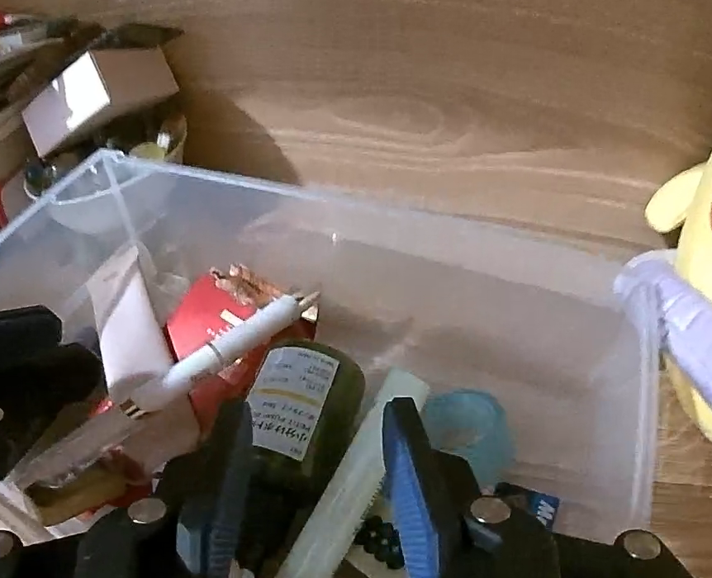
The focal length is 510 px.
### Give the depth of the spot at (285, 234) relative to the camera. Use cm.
approximately 21.5 cm

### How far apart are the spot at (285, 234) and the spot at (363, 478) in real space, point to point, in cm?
approximately 11.0 cm

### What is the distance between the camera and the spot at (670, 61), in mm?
approximately 205 mm

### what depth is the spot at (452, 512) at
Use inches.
approximately 3.1 in

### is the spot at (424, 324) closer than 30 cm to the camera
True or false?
true

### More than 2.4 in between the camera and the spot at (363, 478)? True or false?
true

